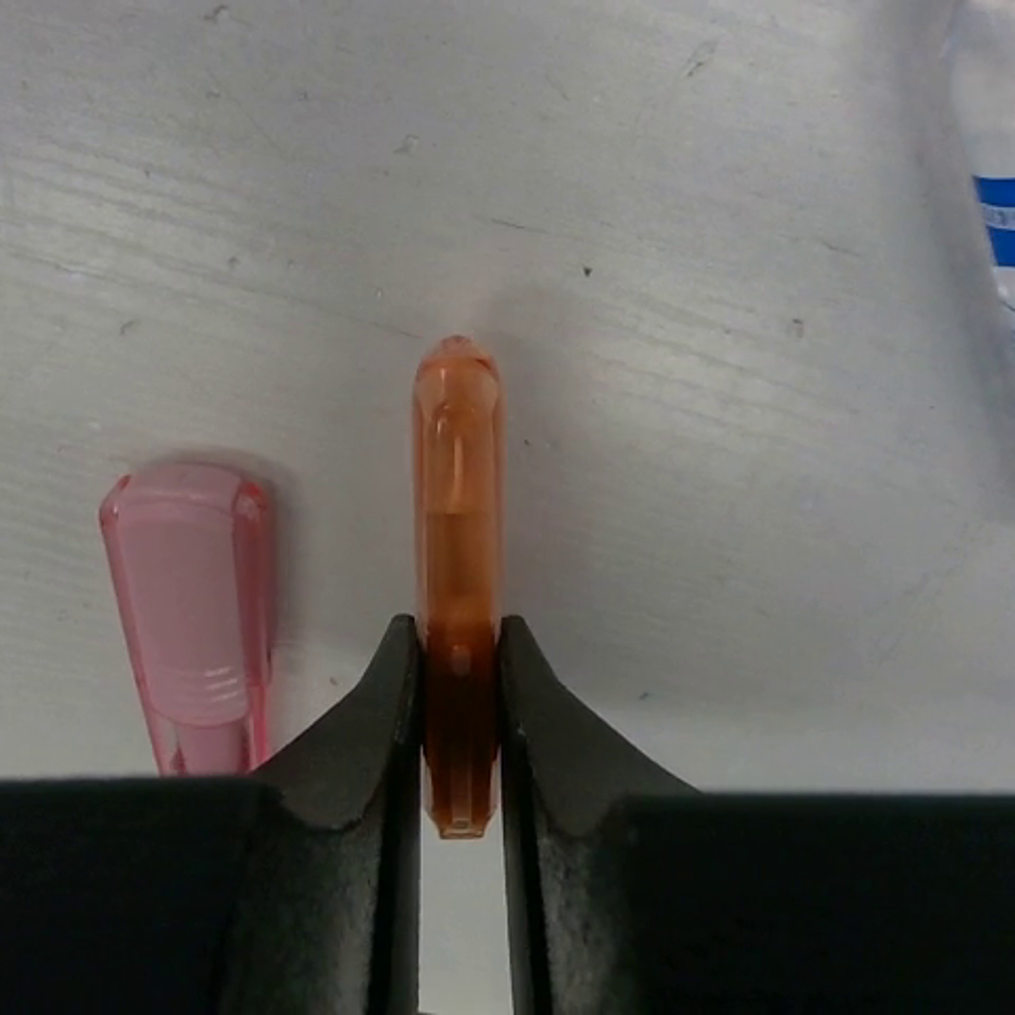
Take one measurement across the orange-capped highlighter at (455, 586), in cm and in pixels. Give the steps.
Physical span ≈ 1.1 cm
Opposite edges: (419, 586), (497, 586)
Apparent span = 497 − 419 = 78 px
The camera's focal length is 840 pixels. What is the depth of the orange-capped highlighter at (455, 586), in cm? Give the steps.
Distance = focal length × physical span ÷ apparent span = 840 × 1.1 ÷ 78 = 11.8 cm
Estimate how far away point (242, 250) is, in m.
0.125
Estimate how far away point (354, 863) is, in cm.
5.5
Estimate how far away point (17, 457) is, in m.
0.143
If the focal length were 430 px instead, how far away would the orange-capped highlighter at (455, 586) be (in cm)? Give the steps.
Distance = focal length × physical span ÷ apparent span = 430 × 1.1 ÷ 78 = 6.1 cm
